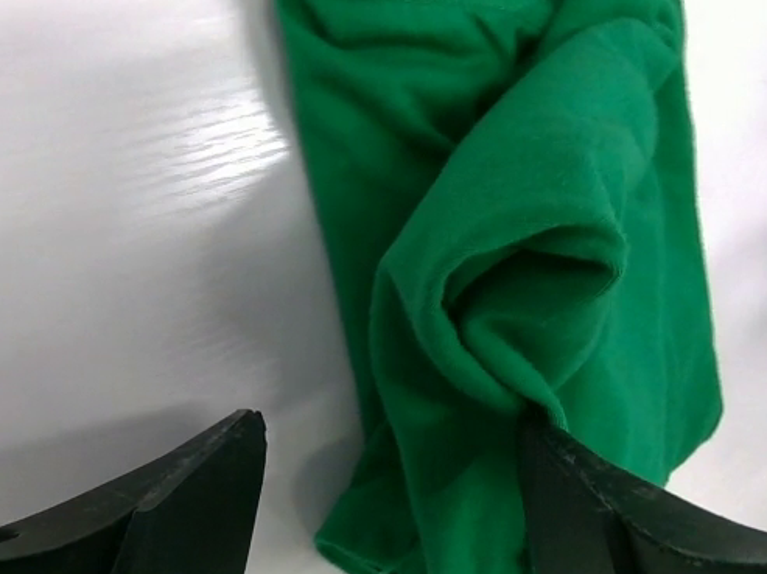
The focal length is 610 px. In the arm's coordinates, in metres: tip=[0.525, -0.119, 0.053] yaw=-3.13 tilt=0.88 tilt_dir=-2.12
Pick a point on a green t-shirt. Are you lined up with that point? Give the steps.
Green t-shirt: pixel (495, 119)
Where the gripper would land if it went straight down: (390, 419)
Gap right in the picture ≈ 0.023 m
Gap up in the picture ≈ 0.071 m
Picture right, in the arm's axes = (cos(yaw), sin(yaw)) = (cos(-3.13), sin(-3.13)) = (-1.000, -0.012)
Picture up, in the arm's axes = (-sin(yaw), cos(yaw)) = (0.012, -1.000)
Move = gap right · picture right + gap up · picture up = 0.023 · (-1.000, -0.012) + 0.071 · (0.012, -1.000) = (-0.022, -0.071) m
Target = tip + move = (0.525, -0.119) + (-0.022, -0.071) = (0.503, -0.190) m
Distance to move = √((-0.022)² + (-0.071)²) = 0.074 m
Lined up (within 0.02 m)? 0.074 ≥ 0.02, so no
